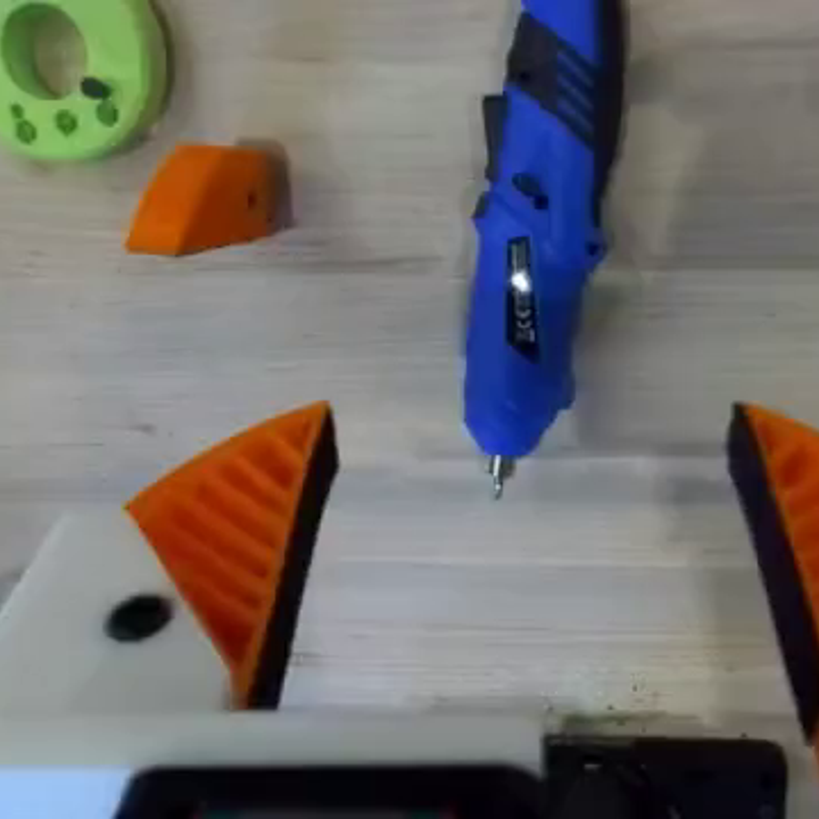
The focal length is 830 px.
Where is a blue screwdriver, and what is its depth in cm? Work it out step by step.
Pixel: (553, 117)
Opposite edges: (478, 242), (605, 252)
Span in pixels = √((605 − 478)² + (252 − 242)²) = 127 px
Physical span ≈ 5.3 cm
Distance from the camera = focal length × physical span ÷ span in pixels = 830 × 5.3 ÷ 127 = 34.6 cm
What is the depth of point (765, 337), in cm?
37.7
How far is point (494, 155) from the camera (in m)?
0.335
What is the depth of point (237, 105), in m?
0.365
